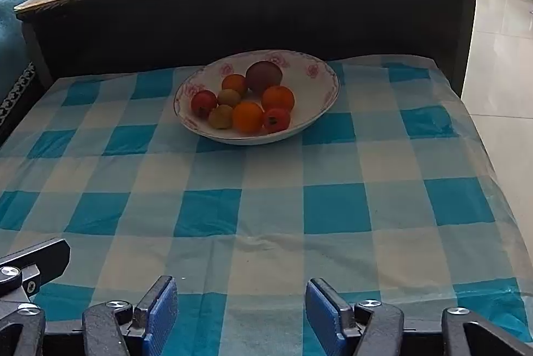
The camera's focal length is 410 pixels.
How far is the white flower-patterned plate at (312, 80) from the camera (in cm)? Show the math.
Actual span: about 17.8 cm
Edges: (174, 112), (339, 83)
Span in pixels = sqrt((339 - 174)^2 + (112 - 83)^2) = 168 px
Depth = focal length * actual span / span in pixels = 410 * 17.8 / 168 = 43.4 cm
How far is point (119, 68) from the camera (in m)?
0.56
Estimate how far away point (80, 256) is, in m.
0.34
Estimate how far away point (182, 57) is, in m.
0.53
